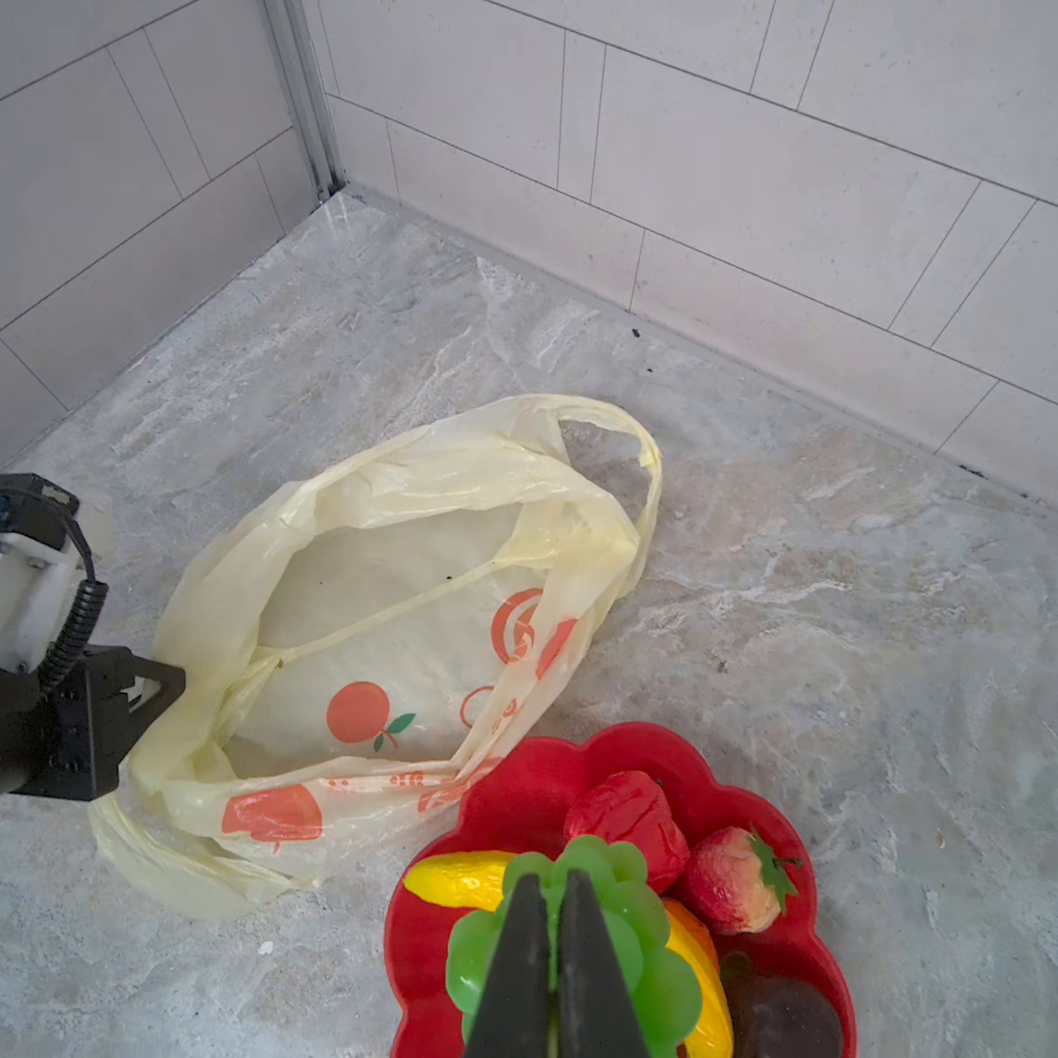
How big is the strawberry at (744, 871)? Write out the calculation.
Real size ≈ 5.4 cm
Edges: (709, 925), (764, 842)
Size in pixels = √((764 - 709)² + (925 - 842)²) = 100 px
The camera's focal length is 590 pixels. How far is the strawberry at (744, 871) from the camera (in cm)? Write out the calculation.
Depth = focal length · real size / size in pixels = 590 · 5.4 / 100 = 31.9 cm
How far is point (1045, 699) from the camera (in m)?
0.45
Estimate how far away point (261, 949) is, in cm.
36.7
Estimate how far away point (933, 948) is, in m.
0.38
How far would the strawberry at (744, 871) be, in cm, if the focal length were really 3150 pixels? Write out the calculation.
Depth = focal length · real size / size in pixels = 3150 · 5.4 / 100 = 170.1 cm
